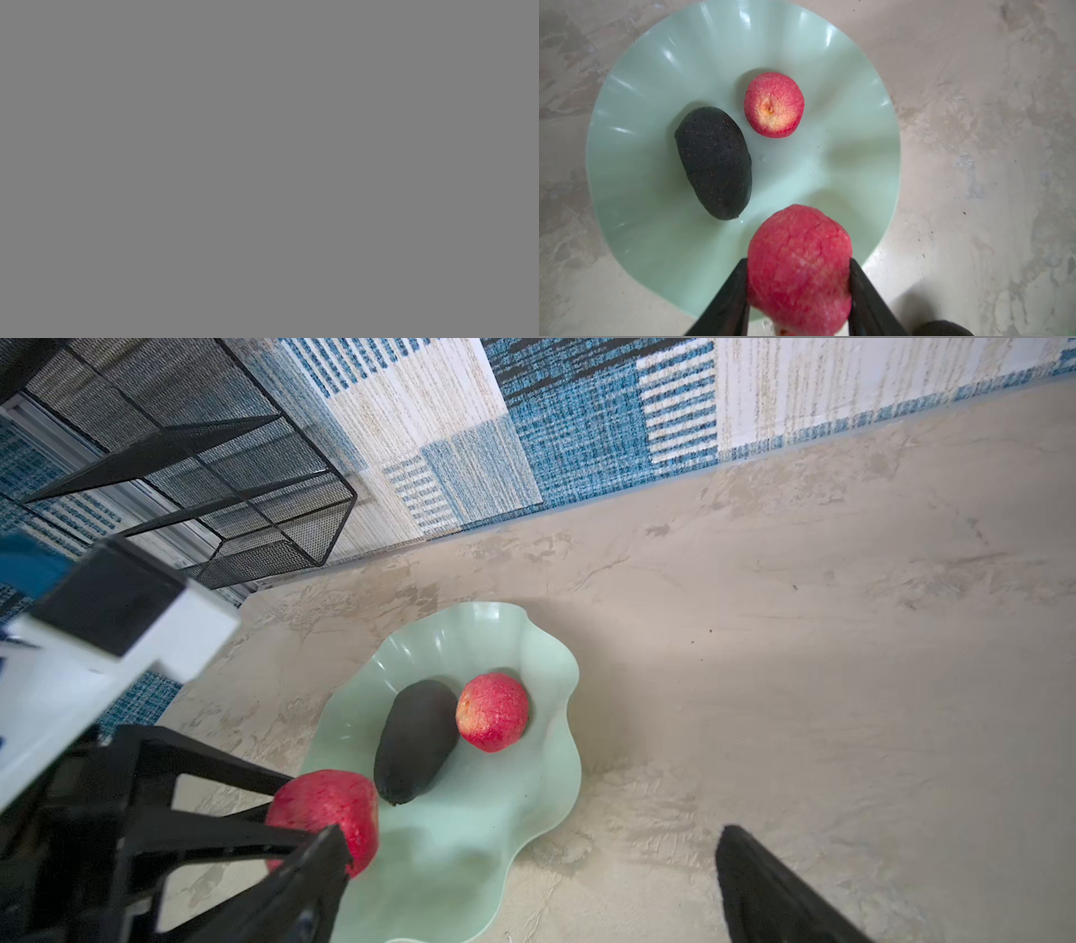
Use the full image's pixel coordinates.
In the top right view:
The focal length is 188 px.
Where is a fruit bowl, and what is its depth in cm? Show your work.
Location: (655, 87)
Edge pixels: (590, 193), (891, 100)
Span in pixels = √((891 - 590)² + (193 - 100)²) = 315 px
Actual span ≈ 22.8 cm
Depth = focal length · actual span / span in pixels = 188 · 22.8 / 315 = 13.6 cm
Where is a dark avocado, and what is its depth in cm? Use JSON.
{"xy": [714, 163], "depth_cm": 15.0}
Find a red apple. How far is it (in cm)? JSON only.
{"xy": [798, 279], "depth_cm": 7.5}
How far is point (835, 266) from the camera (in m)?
0.08
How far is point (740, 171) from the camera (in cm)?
15.5
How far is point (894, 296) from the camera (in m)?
0.21
